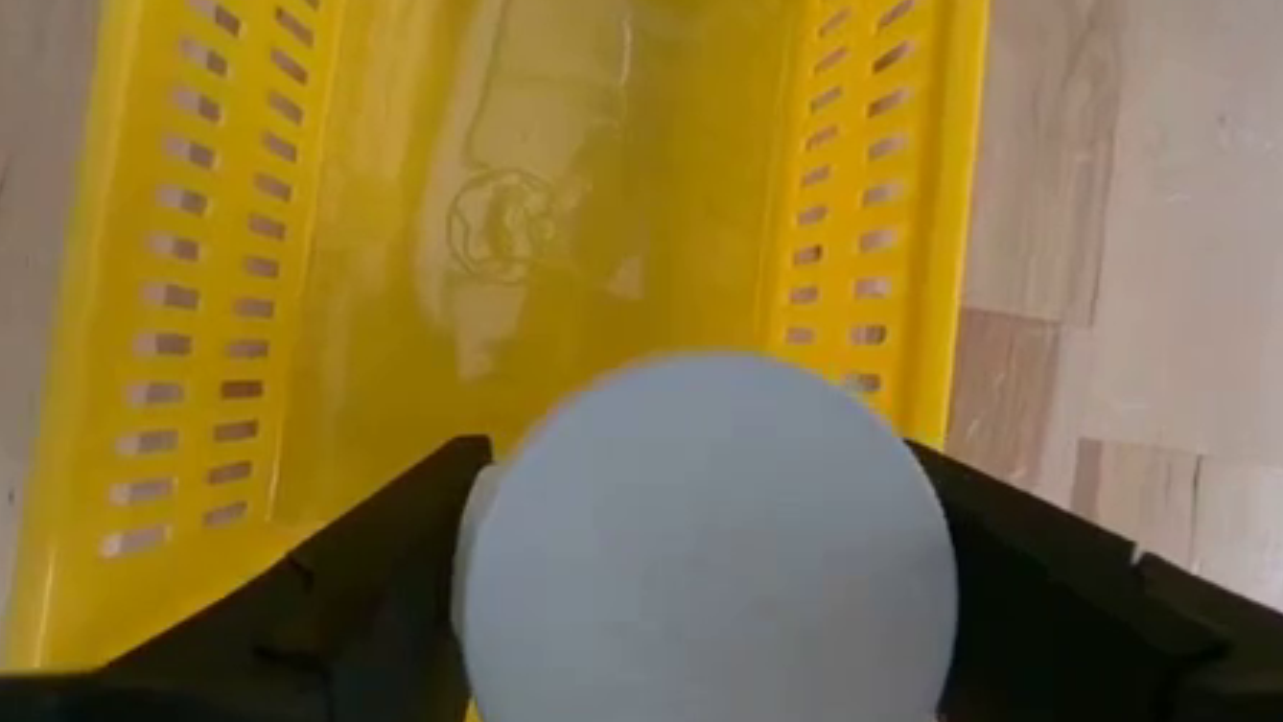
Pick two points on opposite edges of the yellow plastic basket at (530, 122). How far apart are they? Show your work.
True size ≈ 11.4 cm
Edges: (73, 230), (962, 230)
Apparent size = 962 − 73 = 889 px
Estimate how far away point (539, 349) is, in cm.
17.5
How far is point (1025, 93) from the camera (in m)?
0.183
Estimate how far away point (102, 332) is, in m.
0.120
